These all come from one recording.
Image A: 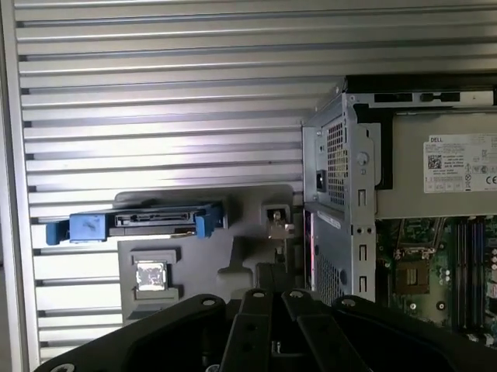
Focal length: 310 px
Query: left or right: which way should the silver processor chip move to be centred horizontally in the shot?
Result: Right.
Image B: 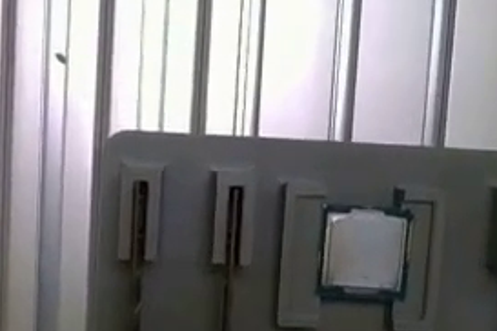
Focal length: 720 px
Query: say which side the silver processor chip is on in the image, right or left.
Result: Right.
